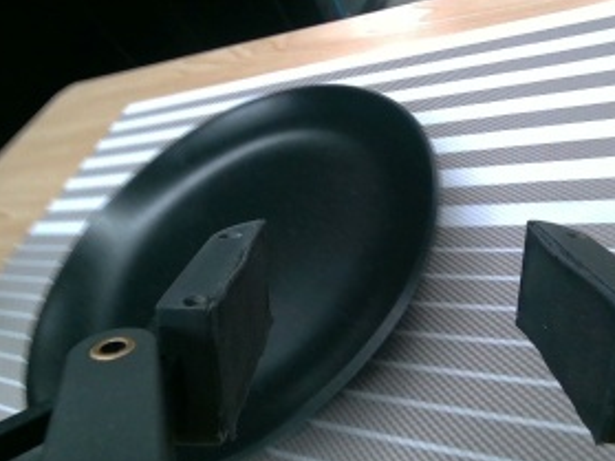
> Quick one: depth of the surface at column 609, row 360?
0.068 meters
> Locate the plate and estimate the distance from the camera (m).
column 314, row 210, 0.238 meters
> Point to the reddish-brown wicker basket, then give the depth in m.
I can't see the reddish-brown wicker basket here.
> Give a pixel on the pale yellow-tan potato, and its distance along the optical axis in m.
I can't tell, because I don't see any pale yellow-tan potato.
